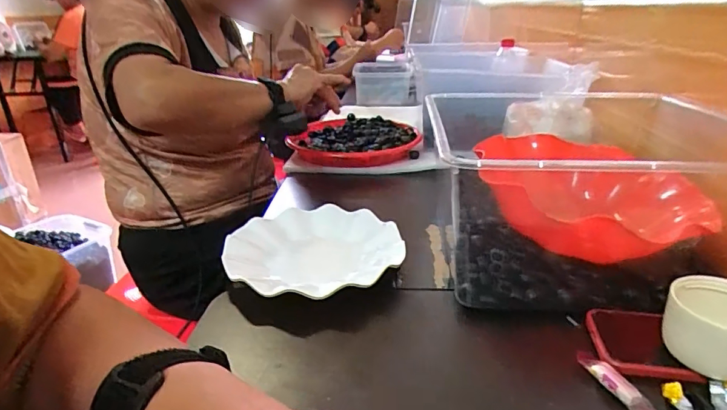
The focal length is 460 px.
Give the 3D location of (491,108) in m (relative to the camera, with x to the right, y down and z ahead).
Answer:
(0.201, -0.152, 0.729)

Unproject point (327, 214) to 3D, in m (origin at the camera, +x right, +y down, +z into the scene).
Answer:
(-0.044, 0.011, 0.567)

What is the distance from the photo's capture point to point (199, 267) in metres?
0.808

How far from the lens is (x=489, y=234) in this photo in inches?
18.88

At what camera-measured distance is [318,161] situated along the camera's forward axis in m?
0.753

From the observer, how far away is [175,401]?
0.680ft

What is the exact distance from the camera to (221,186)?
799mm

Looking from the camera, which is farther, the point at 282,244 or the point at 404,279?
the point at 282,244

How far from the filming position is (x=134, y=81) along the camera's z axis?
56.5 centimetres

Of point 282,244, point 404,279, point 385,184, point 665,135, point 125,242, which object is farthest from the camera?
point 125,242

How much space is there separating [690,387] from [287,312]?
310 millimetres

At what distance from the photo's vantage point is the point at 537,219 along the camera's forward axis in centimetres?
47.5

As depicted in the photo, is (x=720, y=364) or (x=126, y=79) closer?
(x=720, y=364)

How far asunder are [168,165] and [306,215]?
0.333 meters

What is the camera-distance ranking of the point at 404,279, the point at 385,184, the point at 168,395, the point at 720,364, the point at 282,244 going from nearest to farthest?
1. the point at 168,395
2. the point at 720,364
3. the point at 404,279
4. the point at 282,244
5. the point at 385,184

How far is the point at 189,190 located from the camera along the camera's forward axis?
786 millimetres

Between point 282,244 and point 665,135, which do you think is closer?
point 282,244

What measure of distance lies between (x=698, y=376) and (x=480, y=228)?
0.216 m

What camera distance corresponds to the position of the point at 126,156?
2.462 ft

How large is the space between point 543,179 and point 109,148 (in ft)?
2.164

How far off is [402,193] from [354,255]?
0.238 metres

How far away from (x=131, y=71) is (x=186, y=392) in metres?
0.481

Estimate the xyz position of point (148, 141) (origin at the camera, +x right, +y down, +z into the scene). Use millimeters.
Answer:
(-345, -102, 746)
